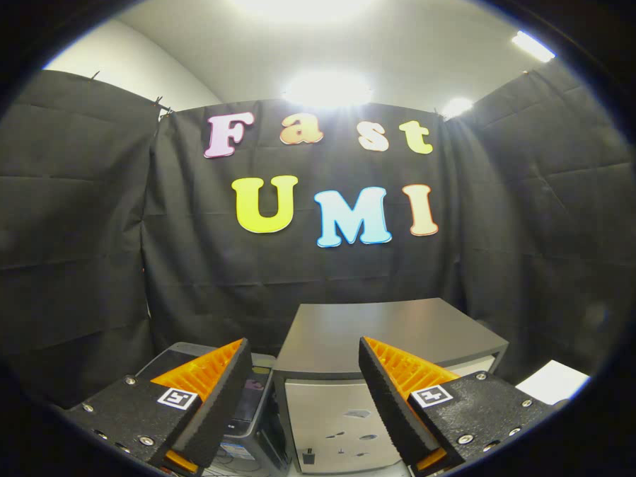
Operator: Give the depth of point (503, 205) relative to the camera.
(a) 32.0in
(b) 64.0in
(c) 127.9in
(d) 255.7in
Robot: a
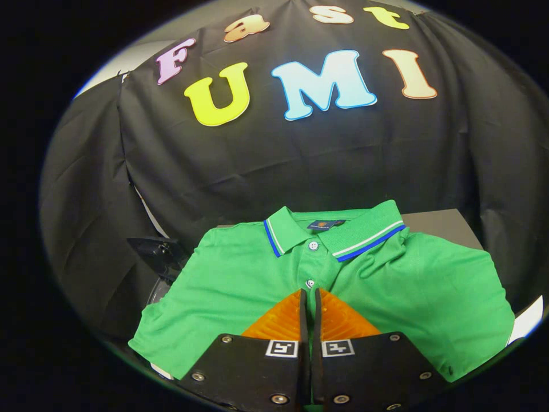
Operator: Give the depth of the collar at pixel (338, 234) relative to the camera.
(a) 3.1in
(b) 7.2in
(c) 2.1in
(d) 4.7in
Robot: b
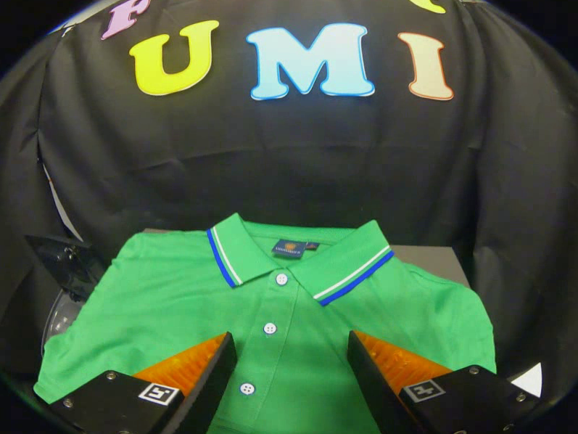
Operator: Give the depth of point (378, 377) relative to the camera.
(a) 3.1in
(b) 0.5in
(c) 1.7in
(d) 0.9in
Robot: a
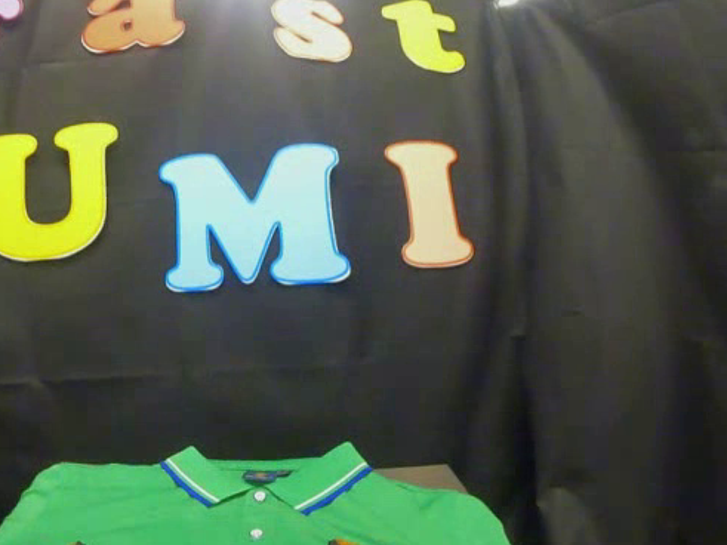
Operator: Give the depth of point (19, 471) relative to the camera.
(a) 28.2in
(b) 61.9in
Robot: a
